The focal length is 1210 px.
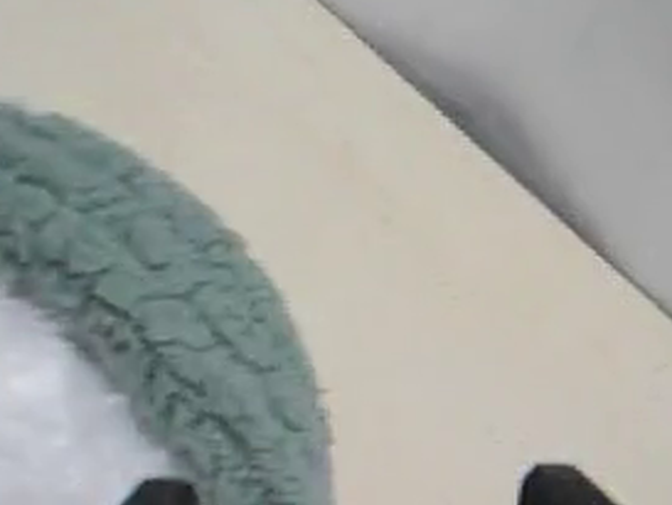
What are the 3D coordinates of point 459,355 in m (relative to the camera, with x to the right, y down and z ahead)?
(0.043, 0.036, 0.425)

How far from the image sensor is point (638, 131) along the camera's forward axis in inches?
16.76

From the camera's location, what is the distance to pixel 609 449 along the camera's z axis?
0.435m

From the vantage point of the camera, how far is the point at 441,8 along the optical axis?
1.434 feet

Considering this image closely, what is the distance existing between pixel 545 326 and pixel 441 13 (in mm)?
119

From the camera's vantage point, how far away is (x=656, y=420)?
448 millimetres

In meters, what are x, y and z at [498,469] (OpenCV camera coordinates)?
(0.055, 0.074, 0.414)

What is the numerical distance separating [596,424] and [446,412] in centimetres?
6.0

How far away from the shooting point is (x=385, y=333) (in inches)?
16.39

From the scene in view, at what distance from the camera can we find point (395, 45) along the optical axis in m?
0.462

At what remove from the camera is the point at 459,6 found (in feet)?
1.417

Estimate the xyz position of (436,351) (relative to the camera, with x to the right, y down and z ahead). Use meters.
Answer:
(0.035, 0.034, 0.422)

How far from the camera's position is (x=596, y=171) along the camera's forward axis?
0.449 m

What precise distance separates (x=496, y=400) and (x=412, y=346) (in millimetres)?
36

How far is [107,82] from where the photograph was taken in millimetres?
408
